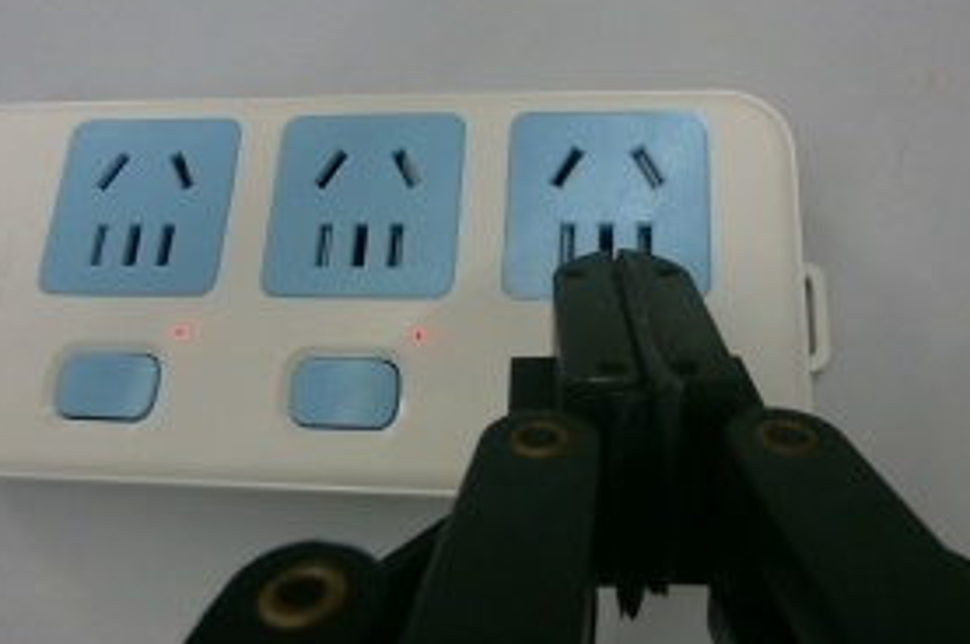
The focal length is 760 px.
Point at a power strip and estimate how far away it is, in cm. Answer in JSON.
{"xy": [215, 288], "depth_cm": 13.1}
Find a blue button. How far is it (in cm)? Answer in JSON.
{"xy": [106, 379], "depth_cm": 12.9}
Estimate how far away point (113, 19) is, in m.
0.190
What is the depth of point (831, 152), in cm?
16.2
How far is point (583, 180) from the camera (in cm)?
13.1
